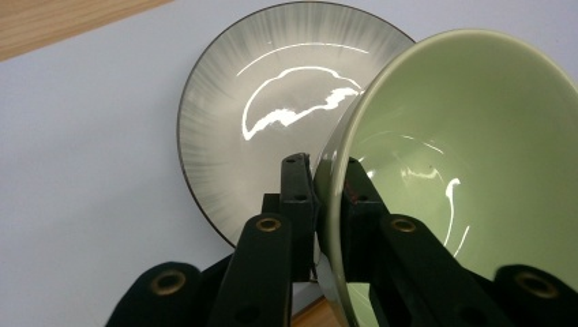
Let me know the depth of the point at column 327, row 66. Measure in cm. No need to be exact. 21
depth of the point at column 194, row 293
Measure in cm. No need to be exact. 5
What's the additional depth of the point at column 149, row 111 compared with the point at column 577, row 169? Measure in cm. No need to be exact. 10
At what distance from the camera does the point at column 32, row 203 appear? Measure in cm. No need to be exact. 17
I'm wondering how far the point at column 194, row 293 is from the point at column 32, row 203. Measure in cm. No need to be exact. 18
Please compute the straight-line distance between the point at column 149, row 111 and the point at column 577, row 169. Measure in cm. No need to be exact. 22
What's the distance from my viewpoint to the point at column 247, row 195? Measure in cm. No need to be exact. 19
